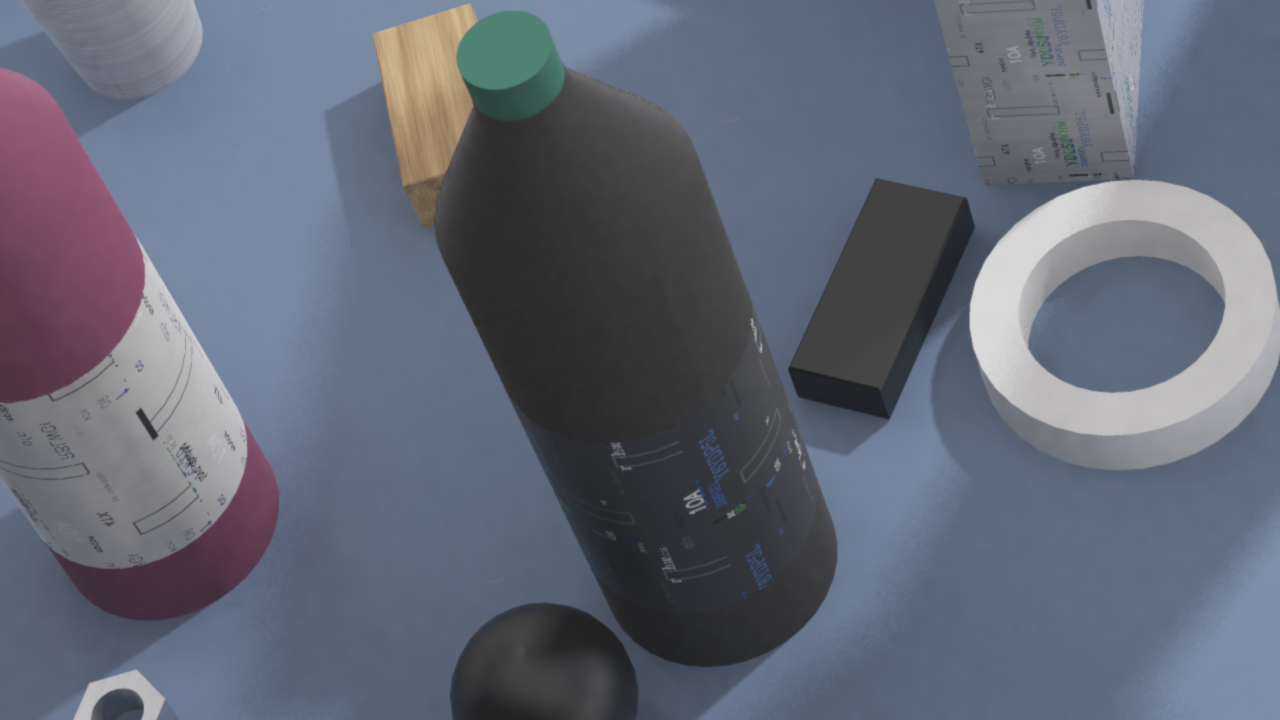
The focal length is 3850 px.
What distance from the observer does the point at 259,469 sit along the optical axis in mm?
1456

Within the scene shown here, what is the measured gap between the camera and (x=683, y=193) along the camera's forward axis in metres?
1.209

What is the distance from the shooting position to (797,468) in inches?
52.91

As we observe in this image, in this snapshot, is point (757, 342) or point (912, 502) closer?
point (757, 342)

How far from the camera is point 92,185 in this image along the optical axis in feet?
4.288

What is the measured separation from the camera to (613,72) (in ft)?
5.097

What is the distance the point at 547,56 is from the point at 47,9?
0.446 m

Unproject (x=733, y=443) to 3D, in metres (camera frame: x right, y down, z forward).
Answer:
(0.031, 0.028, 1.290)

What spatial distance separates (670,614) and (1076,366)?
0.186 m

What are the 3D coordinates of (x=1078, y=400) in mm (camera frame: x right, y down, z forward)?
(158, 15, 1389)

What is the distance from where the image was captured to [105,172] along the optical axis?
1587 millimetres

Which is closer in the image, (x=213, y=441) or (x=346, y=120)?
(x=213, y=441)

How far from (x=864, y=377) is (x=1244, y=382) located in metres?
0.139

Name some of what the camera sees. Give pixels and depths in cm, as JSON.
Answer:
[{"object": "block", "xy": [882, 298], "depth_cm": 143.7}]

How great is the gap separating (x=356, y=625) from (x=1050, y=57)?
332 mm

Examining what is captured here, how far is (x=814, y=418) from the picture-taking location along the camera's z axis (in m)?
1.440

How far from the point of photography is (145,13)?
1563 mm

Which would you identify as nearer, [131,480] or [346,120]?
[131,480]
